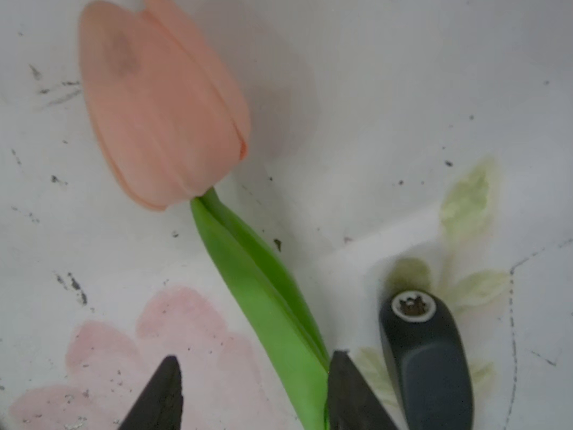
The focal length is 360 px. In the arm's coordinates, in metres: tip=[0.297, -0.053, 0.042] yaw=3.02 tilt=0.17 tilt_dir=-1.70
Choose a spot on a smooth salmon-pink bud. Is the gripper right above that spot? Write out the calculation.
Smooth salmon-pink bud: at (167, 107)
Going straight down, the gripper lands at: (252, 334)
Gap right in the picture ≈ -0.017 m
Gap up in the picture ≈ 0.066 m
Picture right, in the arm's axes = (cos(yaw), sin(yaw)) = (cos(3.02), sin(3.02)) = (-0.993, 0.121)
Picture up, in the arm's axes = (-sin(yaw), cos(yaw)) = (-0.121, -0.993)
Move = gap right × picture right + gap up × picture up = -0.017 × (-0.993, 0.121) + 0.066 × (-0.121, -0.993) = (0.009, -0.068) m
Goal = tip + move = (0.297, -0.053) + (0.009, -0.068) = (0.306, -0.121) m
Distance to move = √(0.009² + (-0.068)²) = 0.069 m
Lined up (within 0.02 m)? 0.069 ≥ 0.02, so no
